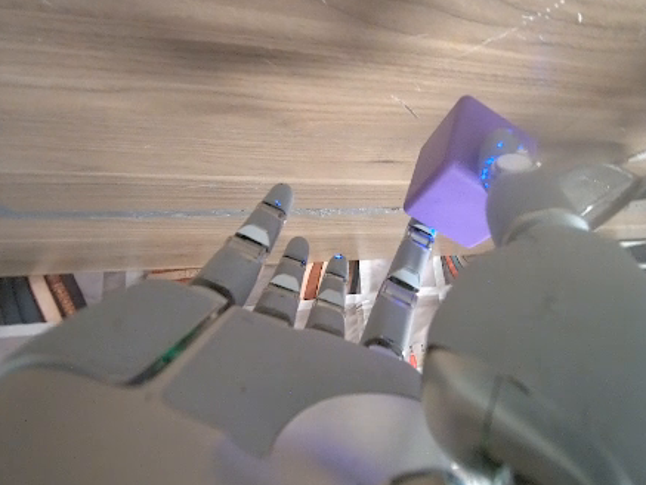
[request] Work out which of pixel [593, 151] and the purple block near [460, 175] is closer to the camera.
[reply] the purple block near [460, 175]
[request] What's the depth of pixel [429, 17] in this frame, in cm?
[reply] about 18.1 cm
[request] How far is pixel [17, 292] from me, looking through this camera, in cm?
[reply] about 61.9 cm
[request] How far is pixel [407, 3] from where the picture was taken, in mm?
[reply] about 174 mm
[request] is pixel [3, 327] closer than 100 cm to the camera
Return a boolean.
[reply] true
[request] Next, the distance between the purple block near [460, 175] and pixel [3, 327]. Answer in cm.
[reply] about 75.4 cm
